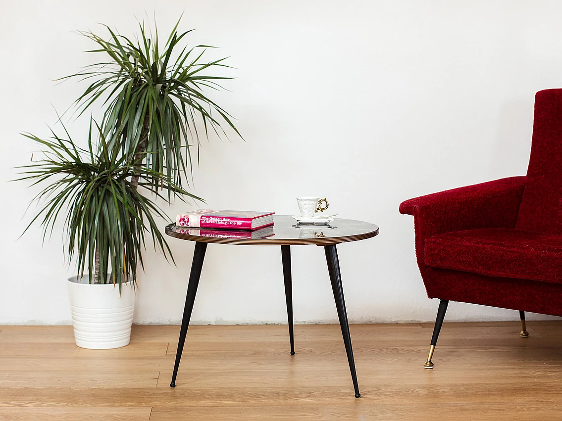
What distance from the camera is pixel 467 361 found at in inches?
86.6

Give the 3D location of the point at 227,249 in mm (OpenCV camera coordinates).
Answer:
(-261, 191, 2760)

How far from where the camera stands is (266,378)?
2.00m

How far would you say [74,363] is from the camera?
2.15m

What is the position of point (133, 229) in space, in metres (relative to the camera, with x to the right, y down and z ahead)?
(-0.59, 0.08, 2.26)

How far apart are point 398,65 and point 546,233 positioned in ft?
3.40

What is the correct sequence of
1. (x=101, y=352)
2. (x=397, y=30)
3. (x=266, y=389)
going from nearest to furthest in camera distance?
(x=266, y=389), (x=101, y=352), (x=397, y=30)

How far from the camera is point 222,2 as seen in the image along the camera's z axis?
8.76 feet

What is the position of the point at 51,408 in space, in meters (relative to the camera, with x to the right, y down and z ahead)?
(-0.71, 0.61, 1.73)

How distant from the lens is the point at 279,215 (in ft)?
7.40

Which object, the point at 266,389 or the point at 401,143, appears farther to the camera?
the point at 401,143

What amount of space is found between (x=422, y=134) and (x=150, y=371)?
5.52 ft

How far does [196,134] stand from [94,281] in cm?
83

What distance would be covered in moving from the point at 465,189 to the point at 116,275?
1.48 meters

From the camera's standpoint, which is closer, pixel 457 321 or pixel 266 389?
pixel 266 389

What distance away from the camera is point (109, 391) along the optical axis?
1.88 metres

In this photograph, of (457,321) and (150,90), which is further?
(457,321)

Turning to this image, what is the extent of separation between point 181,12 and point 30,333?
164cm

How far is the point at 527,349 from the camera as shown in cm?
237

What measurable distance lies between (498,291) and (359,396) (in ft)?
2.04

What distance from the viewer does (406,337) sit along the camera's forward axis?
2.54 m

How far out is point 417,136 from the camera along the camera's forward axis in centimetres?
280

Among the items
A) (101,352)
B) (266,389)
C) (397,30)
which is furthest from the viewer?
(397,30)
